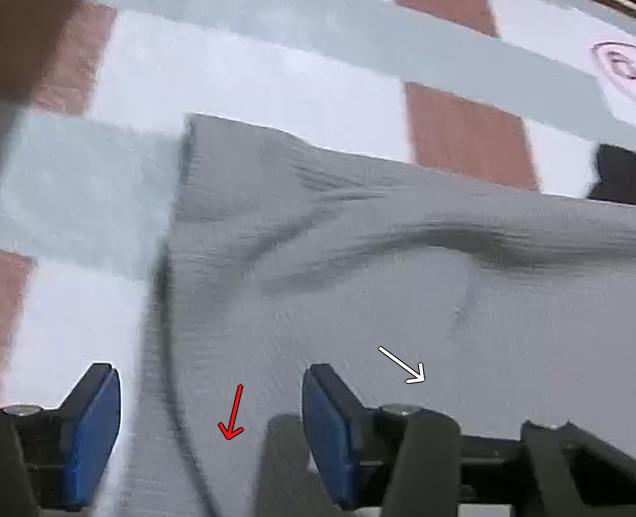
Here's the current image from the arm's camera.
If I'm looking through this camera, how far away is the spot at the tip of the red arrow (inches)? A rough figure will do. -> 7
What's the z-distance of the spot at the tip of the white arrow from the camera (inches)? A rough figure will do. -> 8
